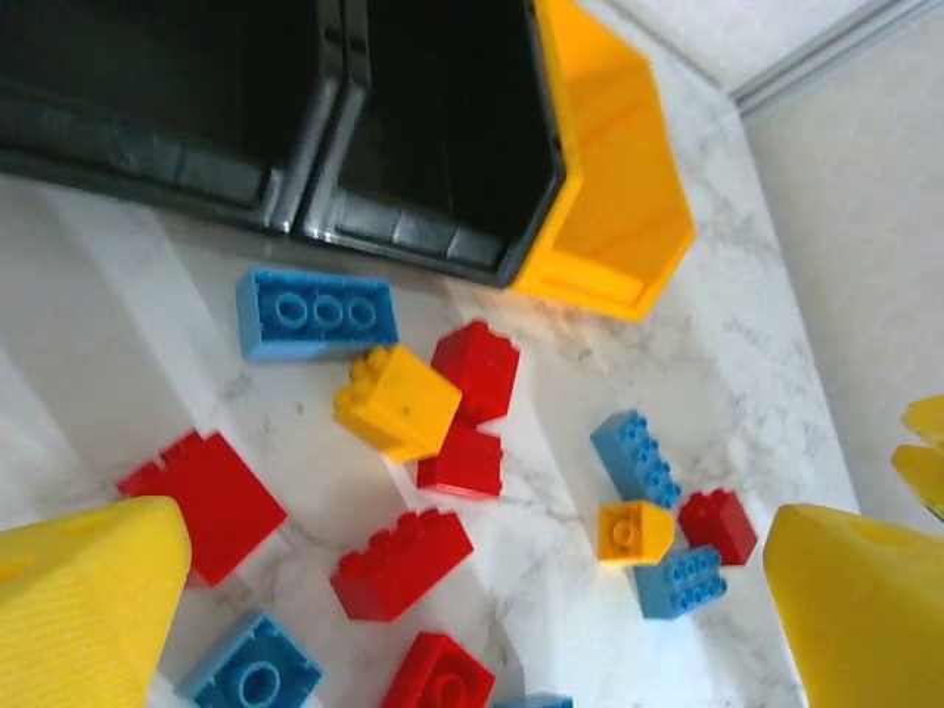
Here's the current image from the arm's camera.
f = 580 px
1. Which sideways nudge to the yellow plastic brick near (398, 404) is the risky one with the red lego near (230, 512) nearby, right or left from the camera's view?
left
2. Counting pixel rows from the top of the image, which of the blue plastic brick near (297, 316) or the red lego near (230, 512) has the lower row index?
the blue plastic brick
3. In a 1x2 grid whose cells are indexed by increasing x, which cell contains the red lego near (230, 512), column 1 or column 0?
column 0
